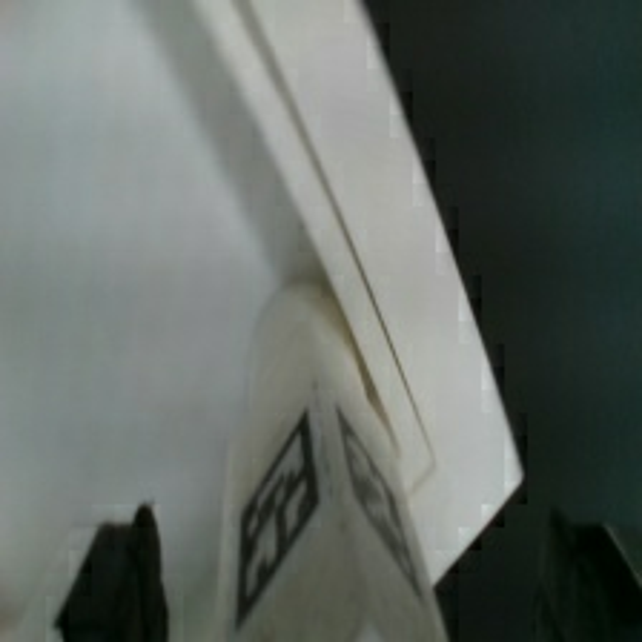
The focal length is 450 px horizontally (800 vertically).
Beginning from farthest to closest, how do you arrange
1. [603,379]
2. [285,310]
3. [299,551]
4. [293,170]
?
[603,379]
[285,310]
[293,170]
[299,551]

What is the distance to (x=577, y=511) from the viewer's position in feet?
0.58

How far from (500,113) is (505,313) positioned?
0.04 meters

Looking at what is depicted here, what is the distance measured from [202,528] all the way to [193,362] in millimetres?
35

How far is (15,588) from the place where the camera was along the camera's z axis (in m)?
0.15

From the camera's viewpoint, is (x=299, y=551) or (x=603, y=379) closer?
(x=299, y=551)

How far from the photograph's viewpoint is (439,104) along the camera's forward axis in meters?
0.14

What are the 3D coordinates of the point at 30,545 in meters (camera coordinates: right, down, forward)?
(-0.095, 0.042, 0.146)

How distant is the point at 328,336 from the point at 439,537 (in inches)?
1.99

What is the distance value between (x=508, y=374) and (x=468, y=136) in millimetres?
51

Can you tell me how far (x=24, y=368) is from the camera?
0.14 meters

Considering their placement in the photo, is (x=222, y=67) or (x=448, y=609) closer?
(x=222, y=67)

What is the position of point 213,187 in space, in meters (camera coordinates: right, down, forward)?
(-0.033, -0.021, 0.131)

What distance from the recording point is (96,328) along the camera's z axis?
135mm

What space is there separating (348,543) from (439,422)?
67 mm

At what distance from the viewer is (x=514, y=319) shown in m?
0.15

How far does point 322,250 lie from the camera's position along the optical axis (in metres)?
0.11

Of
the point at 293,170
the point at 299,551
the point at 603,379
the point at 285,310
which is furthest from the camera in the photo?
the point at 603,379

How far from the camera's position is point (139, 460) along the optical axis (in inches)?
5.72

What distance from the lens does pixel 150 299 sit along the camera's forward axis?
0.444 feet

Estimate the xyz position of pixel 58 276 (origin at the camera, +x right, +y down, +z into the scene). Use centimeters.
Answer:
(-7.7, -0.6, 13.1)

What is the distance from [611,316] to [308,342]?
11.6 cm
